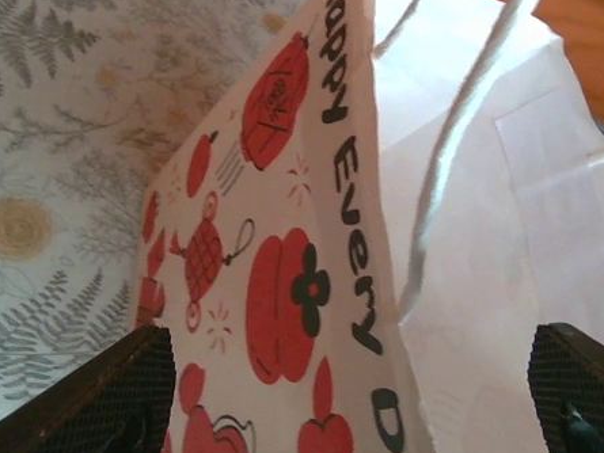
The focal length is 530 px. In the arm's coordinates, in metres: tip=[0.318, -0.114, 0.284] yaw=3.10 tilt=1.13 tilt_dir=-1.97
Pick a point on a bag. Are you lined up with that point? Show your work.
Bag: pixel (276, 235)
Where the gripper would land if it went straight down: (59, 441)
Gap right in the picture ≈ 0.024 m
Gap up in the picture ≈ 0.057 m
Picture right, in the arm's axes = (cos(yaw), sin(yaw)) = (cos(3.10), sin(3.10)) = (-0.999, 0.042)
Picture up, in the arm's axes = (-sin(yaw), cos(yaw)) = (-0.042, -0.999)
Move = gap right × picture right + gap up × picture up = 0.024 × (-0.999, 0.042) + 0.057 × (-0.042, -0.999) = (-0.026, -0.056) m
New position = tip + move = (0.318, -0.114) + (-0.026, -0.056) = (0.292, -0.170) m
Length of the move = √((-0.026)² + (-0.056)²) = 0.062 m
Lined up (within 0.02 m)? 0.062 ≥ 0.02, so no
